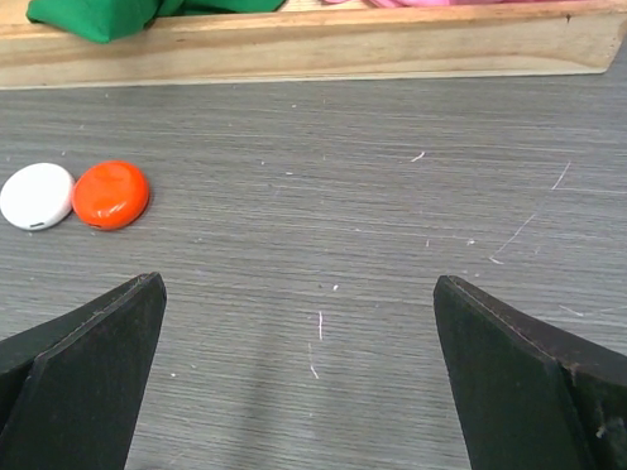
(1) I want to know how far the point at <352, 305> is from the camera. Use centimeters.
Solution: 28.5cm
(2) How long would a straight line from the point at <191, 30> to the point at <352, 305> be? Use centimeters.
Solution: 22.4cm
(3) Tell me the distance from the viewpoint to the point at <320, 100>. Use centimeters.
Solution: 37.2cm
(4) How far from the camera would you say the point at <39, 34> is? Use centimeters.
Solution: 35.7cm
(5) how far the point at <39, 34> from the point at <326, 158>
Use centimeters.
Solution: 23.2cm
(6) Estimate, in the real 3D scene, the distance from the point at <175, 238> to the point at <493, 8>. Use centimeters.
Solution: 26.2cm
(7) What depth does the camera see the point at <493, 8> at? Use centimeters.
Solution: 33.3cm
